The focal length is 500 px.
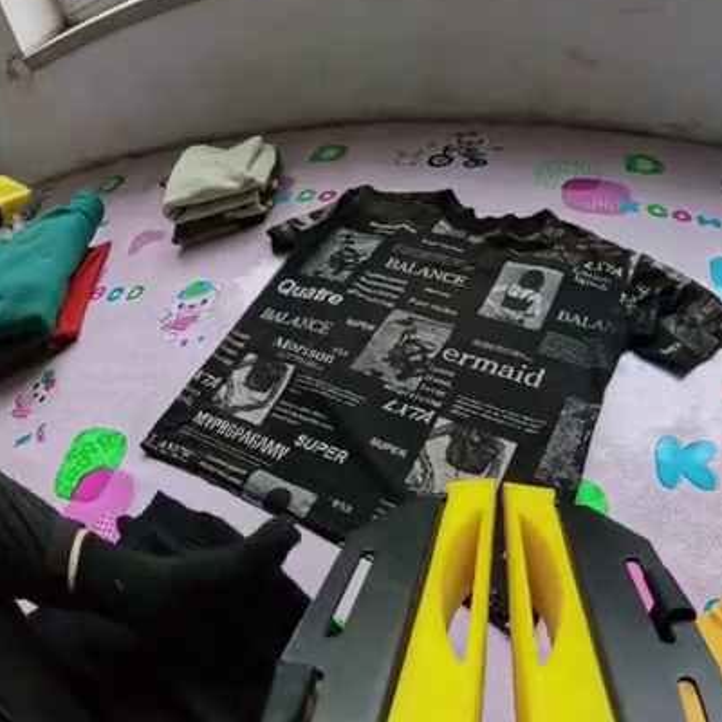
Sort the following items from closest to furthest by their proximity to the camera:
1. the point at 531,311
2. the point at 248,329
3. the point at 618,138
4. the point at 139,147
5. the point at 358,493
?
the point at 358,493
the point at 531,311
the point at 248,329
the point at 618,138
the point at 139,147

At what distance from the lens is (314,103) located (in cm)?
130.5

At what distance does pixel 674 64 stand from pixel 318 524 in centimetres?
117.3

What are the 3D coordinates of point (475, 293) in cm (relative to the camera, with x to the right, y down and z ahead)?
(18.1, -11.3, 81.3)

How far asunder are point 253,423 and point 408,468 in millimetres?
254

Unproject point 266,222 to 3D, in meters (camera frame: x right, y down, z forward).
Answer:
(-0.207, -0.295, 1.095)

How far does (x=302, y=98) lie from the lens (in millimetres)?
1302

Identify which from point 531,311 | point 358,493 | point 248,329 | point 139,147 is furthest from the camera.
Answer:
point 139,147

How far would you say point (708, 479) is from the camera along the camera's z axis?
527 mm

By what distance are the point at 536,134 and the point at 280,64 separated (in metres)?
0.66

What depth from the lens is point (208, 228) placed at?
1092 millimetres

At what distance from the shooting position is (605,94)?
3.395 feet

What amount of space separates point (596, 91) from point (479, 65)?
0.28 meters

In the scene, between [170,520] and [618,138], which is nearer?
[170,520]

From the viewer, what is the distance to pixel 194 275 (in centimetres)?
104.7

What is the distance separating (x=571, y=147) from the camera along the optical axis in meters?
1.06

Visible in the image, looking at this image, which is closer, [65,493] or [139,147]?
[65,493]

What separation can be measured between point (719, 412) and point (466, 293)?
0.43m

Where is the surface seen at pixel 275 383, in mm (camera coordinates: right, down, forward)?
(-133, 31, 795)

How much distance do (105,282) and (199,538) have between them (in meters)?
0.76

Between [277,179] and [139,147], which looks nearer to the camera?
[277,179]

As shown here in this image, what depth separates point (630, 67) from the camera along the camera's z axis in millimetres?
959

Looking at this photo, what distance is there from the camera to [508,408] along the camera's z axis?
0.66m
